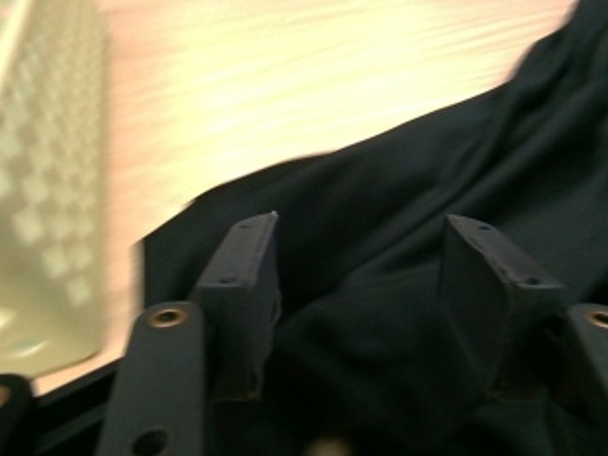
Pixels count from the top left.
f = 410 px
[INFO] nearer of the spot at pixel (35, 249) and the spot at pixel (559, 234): the spot at pixel (35, 249)
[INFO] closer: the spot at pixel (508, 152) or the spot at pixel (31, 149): the spot at pixel (31, 149)
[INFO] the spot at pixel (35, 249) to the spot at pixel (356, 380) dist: 93mm
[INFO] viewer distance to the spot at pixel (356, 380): 114mm
